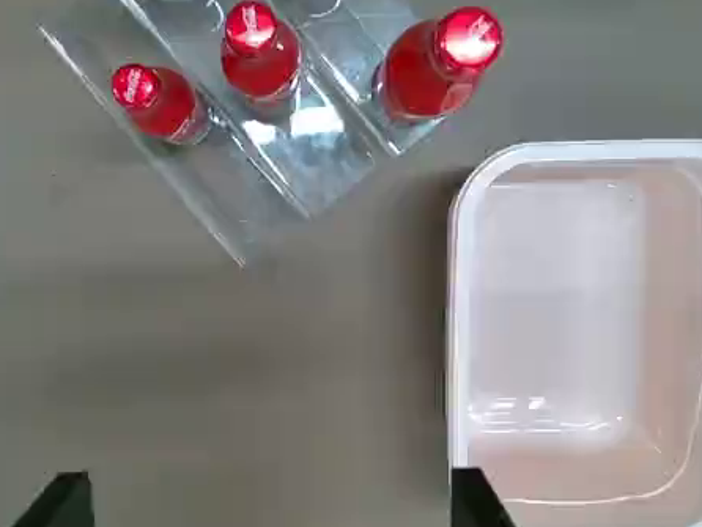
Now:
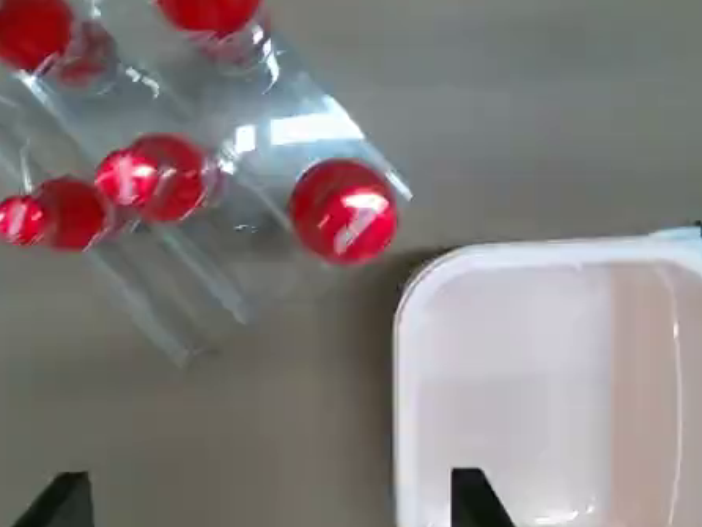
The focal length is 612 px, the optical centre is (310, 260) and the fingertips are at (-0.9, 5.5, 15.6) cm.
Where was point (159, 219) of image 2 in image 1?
[248, 98]
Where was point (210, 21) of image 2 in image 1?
out of view
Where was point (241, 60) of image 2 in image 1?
out of view
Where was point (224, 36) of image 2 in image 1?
out of view
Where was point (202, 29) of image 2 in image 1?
out of view
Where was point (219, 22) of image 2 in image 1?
out of view
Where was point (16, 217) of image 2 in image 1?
[133, 84]
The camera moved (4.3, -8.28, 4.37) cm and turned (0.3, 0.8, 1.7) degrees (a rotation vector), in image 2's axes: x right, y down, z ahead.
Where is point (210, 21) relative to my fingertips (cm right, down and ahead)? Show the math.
In image 1: out of view, so can't triangulate
Depth by eye: about 27.2 cm
Right of the camera = (x - centre x) * depth / focal length = (210 - 310) * 27.2 / 612 = -4.4 cm
Down from the camera = (y - centre y) * depth / focal length = (21 - 260) * 27.2 / 612 = -10.6 cm
Offset = (right, down, depth) - fingertips = (-4.4, -10.6, 27.2) - (-0.9, 5.5, 15.6) = (-3.5, -16.1, 11.6) cm
Between the fingers? no
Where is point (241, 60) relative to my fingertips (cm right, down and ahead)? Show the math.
In image 1: out of view, so can't triangulate
Depth by eye: about 35.8 cm
Right of the camera = (x - centre x) * depth / focal length = (241 - 310) * 35.8 / 612 = -4.0 cm
Down from the camera = (y - centre y) * depth / focal length = (60 - 260) * 35.8 / 612 = -11.7 cm
Offset = (right, down, depth) - fingertips = (-4.0, -11.7, 35.8) - (-0.9, 5.5, 15.6) = (-3.1, -17.2, 20.2) cm
Between the fingers? no
